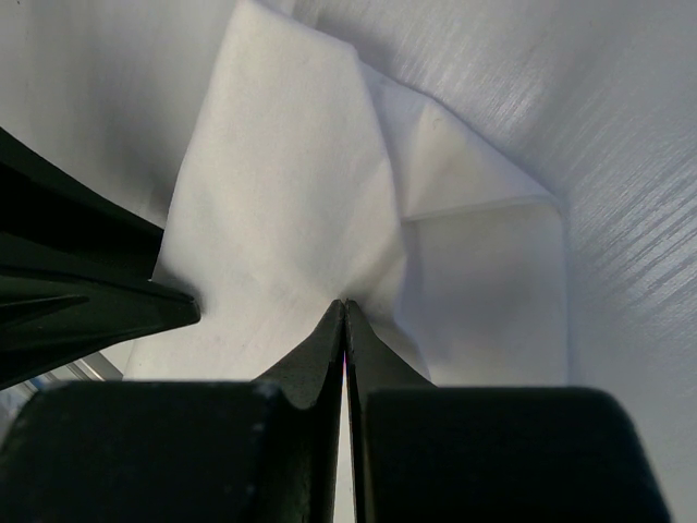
Guess how far pixel (428, 367) is from the lens. No need to be exact.
Answer:
Around 14cm
Given 6cm, is pixel (210, 26) nearer the camera than that?
Answer:
Nope
So how far is pixel (635, 279) from pixel (428, 367)? No need to be exact.
Answer:
Around 7cm
need distance pixel (644, 248) to pixel (505, 130)
No need to be exact.
Answer:
Around 5cm
Which is nearer to the camera, would you say: pixel (505, 130) or pixel (110, 294)?
Answer:
Pixel (505, 130)
Find the depth of pixel (635, 279). No need to be exact.
Answer:
Around 11cm
